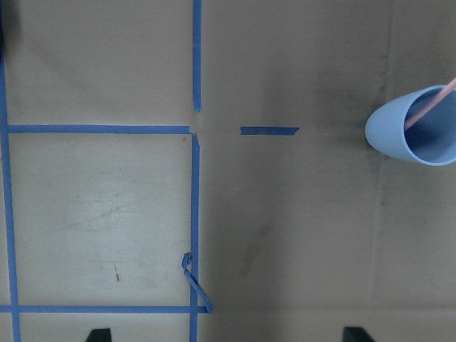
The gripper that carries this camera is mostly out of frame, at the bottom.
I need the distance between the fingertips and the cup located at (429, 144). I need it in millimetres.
The fingertips are 383mm from the cup located at (429, 144).
